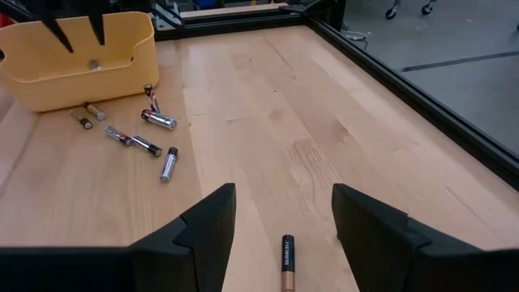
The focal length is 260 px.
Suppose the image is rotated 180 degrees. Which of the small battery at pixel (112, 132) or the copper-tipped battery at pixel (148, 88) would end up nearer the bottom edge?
the copper-tipped battery

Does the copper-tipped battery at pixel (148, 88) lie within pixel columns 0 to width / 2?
yes

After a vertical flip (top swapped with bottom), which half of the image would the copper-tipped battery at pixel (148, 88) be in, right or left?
left

